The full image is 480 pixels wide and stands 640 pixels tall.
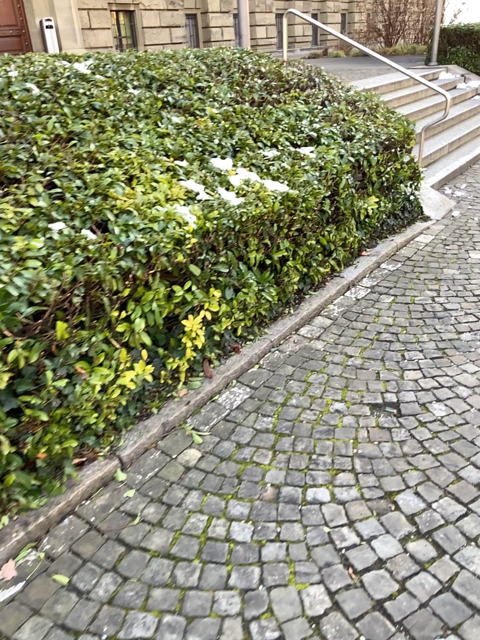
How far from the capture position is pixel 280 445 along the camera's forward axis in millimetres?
2301

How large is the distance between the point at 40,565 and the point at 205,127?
2.56m

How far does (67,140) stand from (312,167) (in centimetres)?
162

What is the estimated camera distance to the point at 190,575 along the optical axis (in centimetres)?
173

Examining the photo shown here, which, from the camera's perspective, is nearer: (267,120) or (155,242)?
(155,242)

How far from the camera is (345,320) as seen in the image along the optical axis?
332 cm

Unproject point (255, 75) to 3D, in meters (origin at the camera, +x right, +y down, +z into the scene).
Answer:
(0.13, -1.97, 4.38)

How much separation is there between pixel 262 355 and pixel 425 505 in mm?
1252

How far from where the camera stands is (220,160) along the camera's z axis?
3119 millimetres

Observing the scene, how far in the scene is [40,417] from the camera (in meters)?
1.98

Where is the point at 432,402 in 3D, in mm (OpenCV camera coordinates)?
(906, 419, 2471)

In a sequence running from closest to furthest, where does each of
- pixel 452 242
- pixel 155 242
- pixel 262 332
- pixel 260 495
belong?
pixel 260 495 < pixel 155 242 < pixel 262 332 < pixel 452 242

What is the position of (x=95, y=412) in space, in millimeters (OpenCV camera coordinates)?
(-598, 414, 2195)

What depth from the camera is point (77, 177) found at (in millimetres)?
2432

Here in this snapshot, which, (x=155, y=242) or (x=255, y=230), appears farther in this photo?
(x=255, y=230)

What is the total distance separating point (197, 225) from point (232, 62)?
8.26ft

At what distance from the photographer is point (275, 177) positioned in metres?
3.24

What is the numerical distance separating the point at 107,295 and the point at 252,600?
4.20 feet

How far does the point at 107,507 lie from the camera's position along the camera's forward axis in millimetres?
2018

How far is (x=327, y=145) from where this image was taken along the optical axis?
12.4 feet

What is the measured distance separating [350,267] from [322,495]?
7.63 ft

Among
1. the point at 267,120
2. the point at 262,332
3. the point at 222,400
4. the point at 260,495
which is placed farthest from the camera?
the point at 267,120

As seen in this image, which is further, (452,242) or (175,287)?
(452,242)
